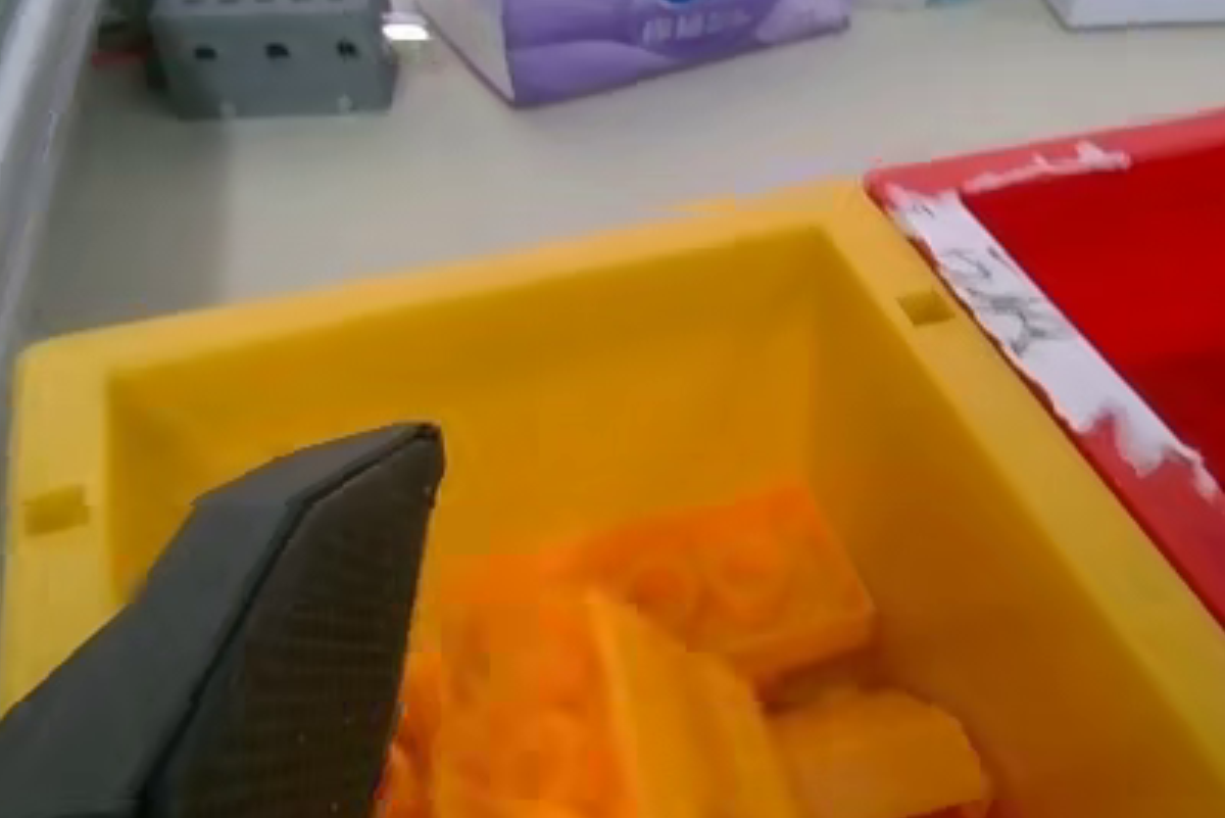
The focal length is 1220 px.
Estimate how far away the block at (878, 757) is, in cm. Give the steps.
Physical size: about 2.6 cm
Endpoints: (788, 780), (966, 736)
Apparent size = sqrt((966 - 788)^2 + (780 - 736)^2) = 183 px
Depth = focal length * physical size / apparent size = 1220 * 2.6 / 183 = 17.3 cm
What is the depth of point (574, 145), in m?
0.353
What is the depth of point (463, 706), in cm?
18.0
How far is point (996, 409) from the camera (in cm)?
15.5
